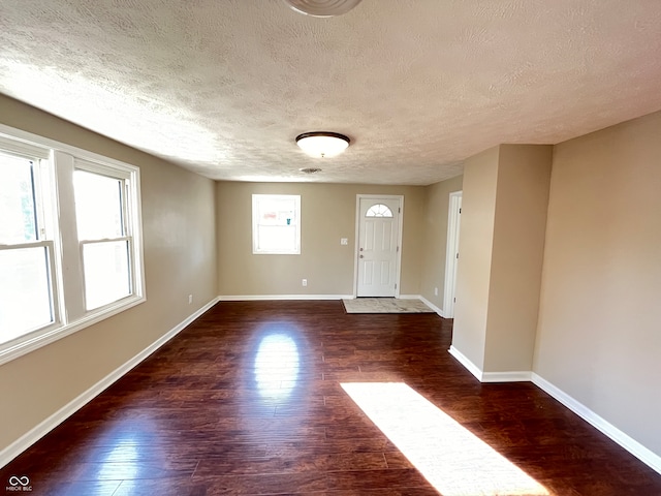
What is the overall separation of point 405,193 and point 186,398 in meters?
4.52

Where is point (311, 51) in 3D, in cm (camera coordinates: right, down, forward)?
(-8, -83, 112)

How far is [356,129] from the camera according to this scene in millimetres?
2029

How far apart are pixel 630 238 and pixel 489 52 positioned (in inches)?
67.9

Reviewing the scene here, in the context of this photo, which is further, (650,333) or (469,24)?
(650,333)

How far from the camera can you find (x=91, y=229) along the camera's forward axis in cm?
231

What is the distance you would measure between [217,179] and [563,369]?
5161 mm

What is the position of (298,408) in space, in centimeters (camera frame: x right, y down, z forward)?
(-26, 131, 214)

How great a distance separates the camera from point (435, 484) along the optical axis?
154 cm

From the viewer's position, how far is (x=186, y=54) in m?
1.15

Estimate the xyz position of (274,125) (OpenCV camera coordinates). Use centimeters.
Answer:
(-42, -92, 199)

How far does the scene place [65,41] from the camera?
1080 mm

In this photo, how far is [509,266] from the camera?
247cm

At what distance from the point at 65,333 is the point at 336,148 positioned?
252cm

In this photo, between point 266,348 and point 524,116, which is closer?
point 524,116

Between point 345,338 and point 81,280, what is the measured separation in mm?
2767

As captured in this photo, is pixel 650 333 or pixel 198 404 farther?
pixel 198 404

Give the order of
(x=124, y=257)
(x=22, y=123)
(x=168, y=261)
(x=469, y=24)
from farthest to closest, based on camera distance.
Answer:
1. (x=168, y=261)
2. (x=124, y=257)
3. (x=22, y=123)
4. (x=469, y=24)

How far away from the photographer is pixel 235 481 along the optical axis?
60.4 inches

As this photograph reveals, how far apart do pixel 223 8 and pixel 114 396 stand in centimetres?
290

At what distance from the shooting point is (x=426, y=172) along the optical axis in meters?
3.68

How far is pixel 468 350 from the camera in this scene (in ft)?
9.23

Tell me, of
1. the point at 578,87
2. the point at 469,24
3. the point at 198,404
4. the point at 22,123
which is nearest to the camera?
the point at 469,24
